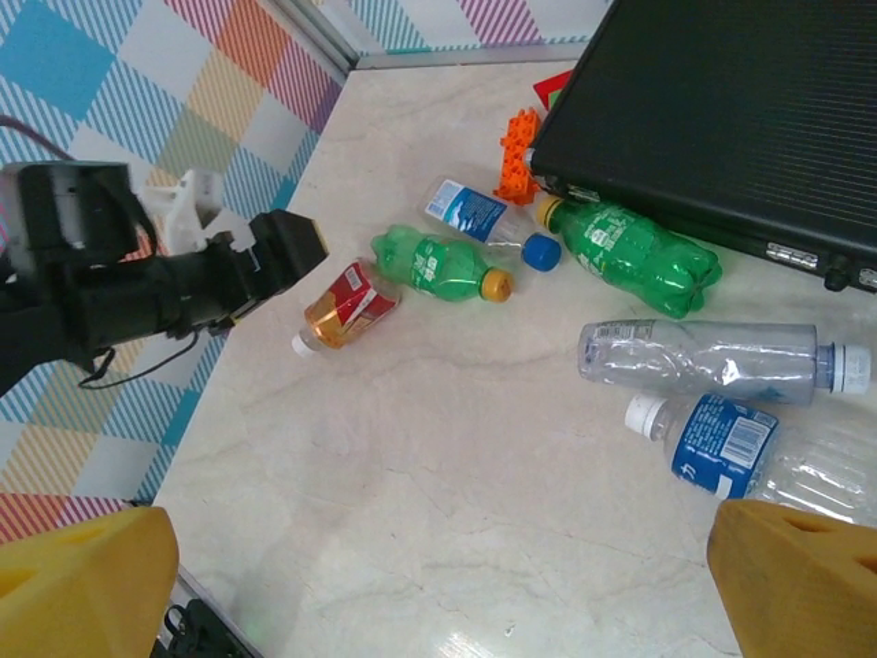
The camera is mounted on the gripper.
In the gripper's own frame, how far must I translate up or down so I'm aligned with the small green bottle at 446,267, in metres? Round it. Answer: 0.10 down
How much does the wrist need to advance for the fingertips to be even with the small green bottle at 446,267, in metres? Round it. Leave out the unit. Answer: 0.41
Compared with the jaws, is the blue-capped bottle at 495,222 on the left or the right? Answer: right
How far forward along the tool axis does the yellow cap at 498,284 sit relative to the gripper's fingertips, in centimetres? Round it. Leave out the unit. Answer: 39
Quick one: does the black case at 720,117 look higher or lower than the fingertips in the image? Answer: higher
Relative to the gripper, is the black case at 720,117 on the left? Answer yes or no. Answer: no
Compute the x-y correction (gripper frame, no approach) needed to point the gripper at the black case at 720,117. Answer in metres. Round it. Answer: 0.21 to the right / 0.04 up
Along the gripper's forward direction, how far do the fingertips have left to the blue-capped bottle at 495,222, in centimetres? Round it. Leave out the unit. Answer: 42
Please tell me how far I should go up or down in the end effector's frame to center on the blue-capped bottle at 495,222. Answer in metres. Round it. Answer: 0.06 down
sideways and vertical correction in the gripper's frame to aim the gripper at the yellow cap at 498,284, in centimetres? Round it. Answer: 6 to the right / 10 down
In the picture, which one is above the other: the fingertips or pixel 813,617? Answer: the fingertips
